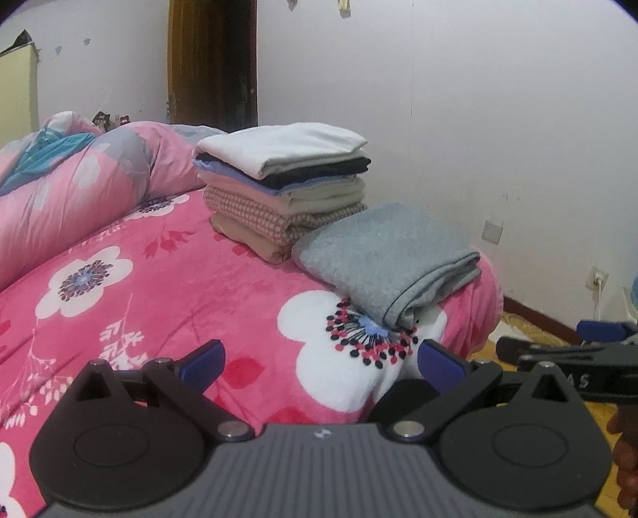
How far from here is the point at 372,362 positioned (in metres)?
0.340

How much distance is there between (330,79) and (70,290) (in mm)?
1561

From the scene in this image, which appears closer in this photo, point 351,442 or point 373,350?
point 351,442

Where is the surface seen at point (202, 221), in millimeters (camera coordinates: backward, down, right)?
(-719, -131, -307)

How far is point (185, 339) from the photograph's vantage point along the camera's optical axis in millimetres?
364

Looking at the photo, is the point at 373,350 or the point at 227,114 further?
the point at 227,114

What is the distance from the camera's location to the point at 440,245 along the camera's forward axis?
0.484 m

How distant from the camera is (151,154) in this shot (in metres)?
0.786

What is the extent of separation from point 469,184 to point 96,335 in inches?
52.12

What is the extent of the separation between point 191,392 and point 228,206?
0.574 meters

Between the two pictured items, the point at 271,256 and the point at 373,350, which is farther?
the point at 271,256

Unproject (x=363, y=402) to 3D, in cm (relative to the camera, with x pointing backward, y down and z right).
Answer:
(-31.0, 14.6, 4.8)

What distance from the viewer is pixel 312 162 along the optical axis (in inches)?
18.61

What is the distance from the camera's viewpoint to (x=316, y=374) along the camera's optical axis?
1.049 ft

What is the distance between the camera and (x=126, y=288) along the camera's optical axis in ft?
1.541

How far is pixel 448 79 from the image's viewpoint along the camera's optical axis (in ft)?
3.198

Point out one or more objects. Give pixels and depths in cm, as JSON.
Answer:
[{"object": "rolled pink quilt", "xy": [79, 187], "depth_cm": 58.1}, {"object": "folded grey garment", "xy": [388, 259], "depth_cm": 45.2}, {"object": "pink floral blanket", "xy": [168, 302], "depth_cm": 43.7}]

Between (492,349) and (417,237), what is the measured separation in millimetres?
774
